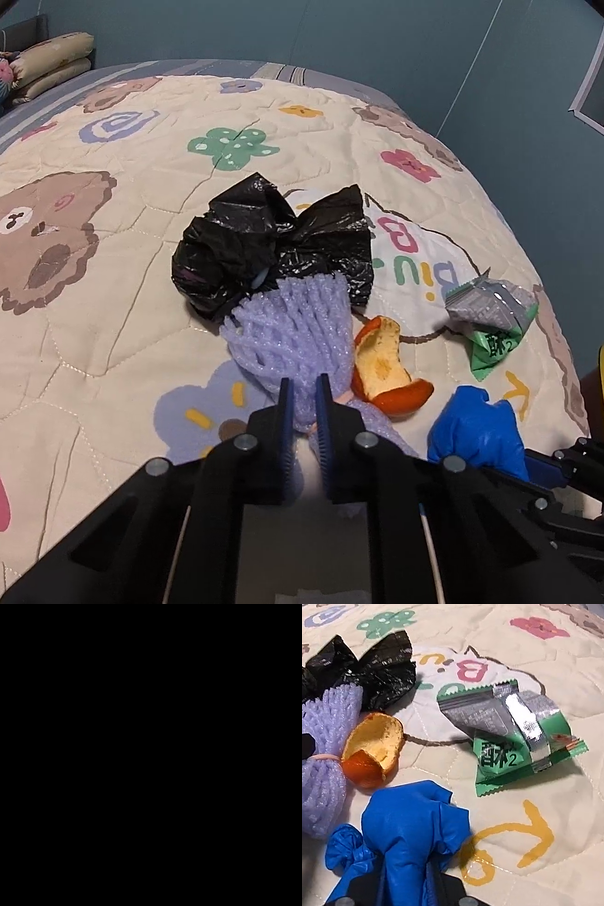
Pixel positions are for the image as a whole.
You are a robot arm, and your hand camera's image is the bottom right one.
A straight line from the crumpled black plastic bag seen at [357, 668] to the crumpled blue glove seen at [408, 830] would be 17 centimeters long.
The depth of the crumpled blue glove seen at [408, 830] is 10 centimeters.
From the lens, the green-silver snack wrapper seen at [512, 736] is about 13 centimeters away.
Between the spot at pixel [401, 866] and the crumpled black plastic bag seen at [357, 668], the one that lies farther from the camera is the crumpled black plastic bag seen at [357, 668].
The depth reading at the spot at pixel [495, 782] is 15 centimeters.
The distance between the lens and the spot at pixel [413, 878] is 9 centimeters.
